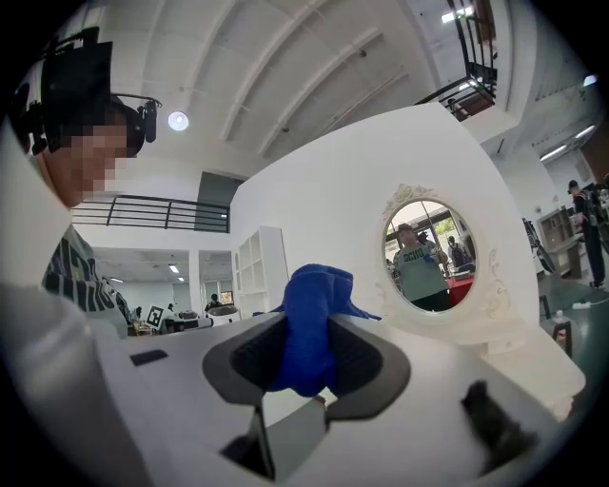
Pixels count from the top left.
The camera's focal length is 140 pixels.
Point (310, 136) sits 182.6 inches from the camera.
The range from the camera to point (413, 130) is 24.0 inches.
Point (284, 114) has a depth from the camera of 147.6 inches.
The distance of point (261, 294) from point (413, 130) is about 71.0 inches.
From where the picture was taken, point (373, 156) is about 32.0 inches away.
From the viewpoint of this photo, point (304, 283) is 4.2 inches away.
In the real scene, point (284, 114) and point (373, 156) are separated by 190.8 inches, point to point.
